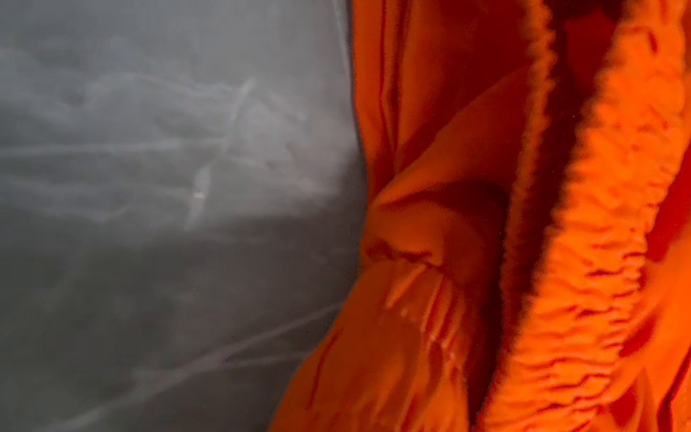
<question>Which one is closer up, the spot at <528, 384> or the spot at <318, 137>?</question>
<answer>The spot at <528, 384>.</answer>
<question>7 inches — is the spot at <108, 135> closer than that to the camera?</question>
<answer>Yes.</answer>
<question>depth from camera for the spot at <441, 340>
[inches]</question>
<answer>3.2 inches.</answer>
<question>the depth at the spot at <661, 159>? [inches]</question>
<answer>3.4 inches.</answer>
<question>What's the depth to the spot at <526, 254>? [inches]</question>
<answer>3.3 inches.</answer>
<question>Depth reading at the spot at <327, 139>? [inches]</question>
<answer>4.0 inches.</answer>
